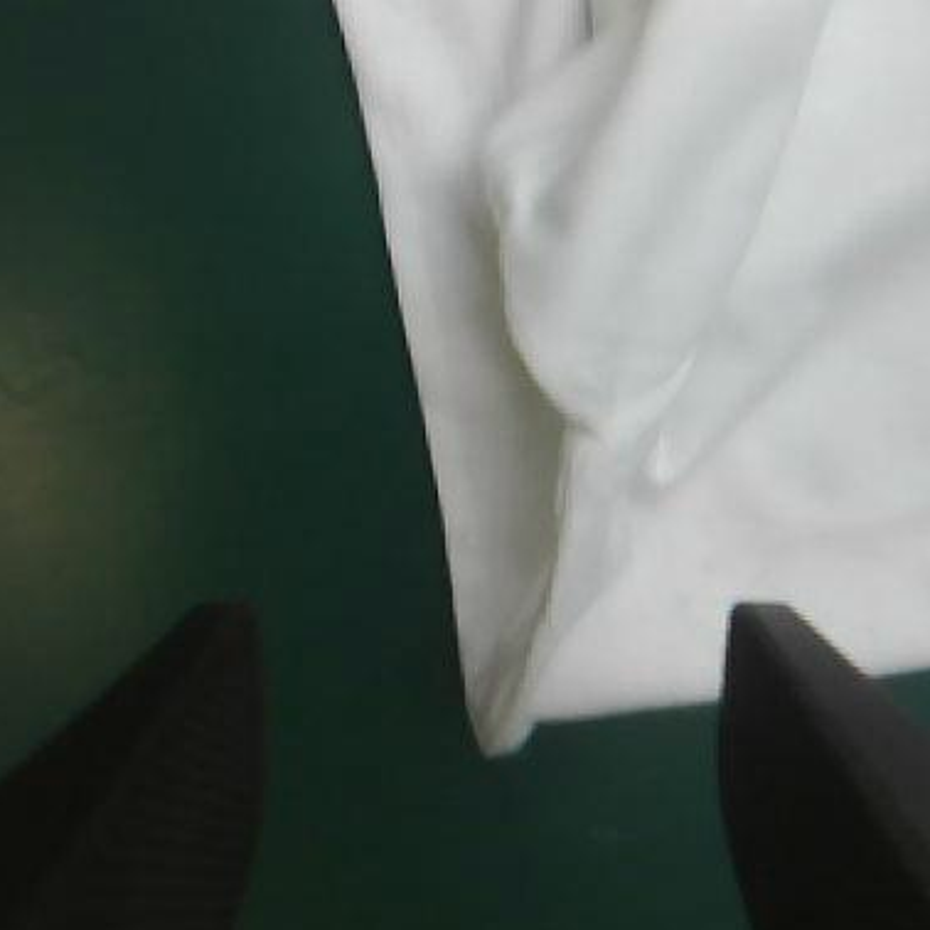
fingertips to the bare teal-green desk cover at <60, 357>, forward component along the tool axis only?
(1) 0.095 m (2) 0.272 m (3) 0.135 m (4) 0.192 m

(3)

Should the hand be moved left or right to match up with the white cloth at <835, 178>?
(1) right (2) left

(1)

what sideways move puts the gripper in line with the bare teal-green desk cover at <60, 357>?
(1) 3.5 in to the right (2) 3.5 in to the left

(2)

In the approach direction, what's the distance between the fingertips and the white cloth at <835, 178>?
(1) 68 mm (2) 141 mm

(2)

